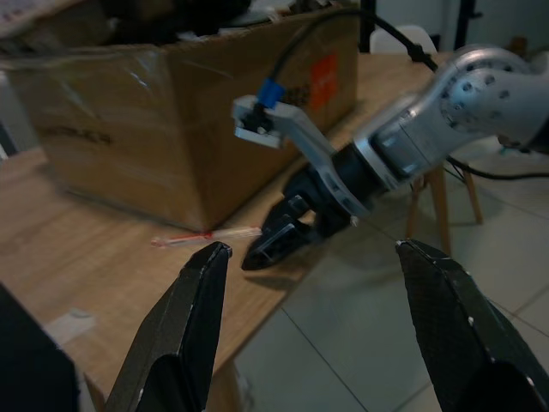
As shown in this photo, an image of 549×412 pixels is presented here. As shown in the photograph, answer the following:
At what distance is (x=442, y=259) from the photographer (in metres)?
0.088

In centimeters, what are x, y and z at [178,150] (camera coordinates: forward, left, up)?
(31.7, 9.4, 5.0)

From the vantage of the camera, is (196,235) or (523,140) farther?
(196,235)

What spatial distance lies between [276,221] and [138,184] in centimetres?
17.8

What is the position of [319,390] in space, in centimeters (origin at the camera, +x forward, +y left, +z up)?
(83.4, -9.2, -44.9)

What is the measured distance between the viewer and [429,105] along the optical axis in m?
0.243

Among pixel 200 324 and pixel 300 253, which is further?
pixel 300 253

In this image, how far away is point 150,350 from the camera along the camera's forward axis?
2.63 inches

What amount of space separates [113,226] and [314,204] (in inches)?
9.25

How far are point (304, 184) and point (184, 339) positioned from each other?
0.227 m

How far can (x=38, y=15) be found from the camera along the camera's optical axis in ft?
1.026

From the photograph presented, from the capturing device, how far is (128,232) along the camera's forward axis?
0.369 m

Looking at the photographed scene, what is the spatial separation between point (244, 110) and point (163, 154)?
0.109 meters

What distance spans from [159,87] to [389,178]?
204 millimetres

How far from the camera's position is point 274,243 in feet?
0.931

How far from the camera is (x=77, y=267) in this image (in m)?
0.326

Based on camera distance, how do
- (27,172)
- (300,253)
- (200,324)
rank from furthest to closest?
(27,172), (300,253), (200,324)

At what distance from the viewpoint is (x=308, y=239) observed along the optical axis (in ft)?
0.942

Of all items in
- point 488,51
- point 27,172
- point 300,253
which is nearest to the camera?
point 488,51

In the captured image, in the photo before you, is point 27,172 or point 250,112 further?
point 27,172

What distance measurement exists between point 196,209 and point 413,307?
27.9 centimetres

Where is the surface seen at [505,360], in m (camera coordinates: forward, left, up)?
(0.063, -0.041, -0.028)

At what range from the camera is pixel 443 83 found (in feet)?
0.775
